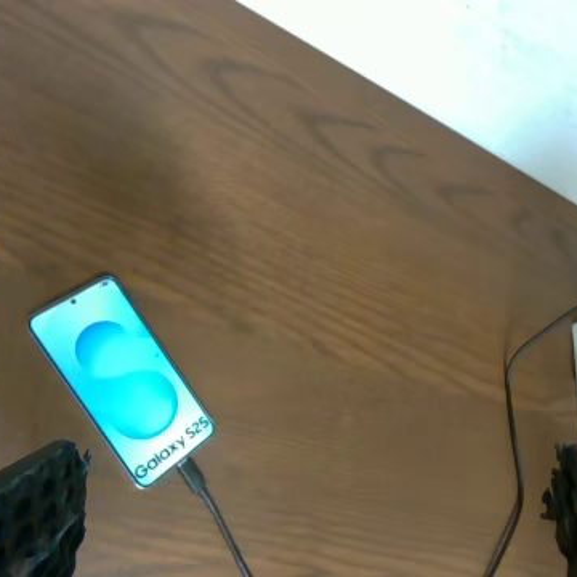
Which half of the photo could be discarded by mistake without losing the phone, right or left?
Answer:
Right.
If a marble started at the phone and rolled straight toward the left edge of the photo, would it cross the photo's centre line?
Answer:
No.
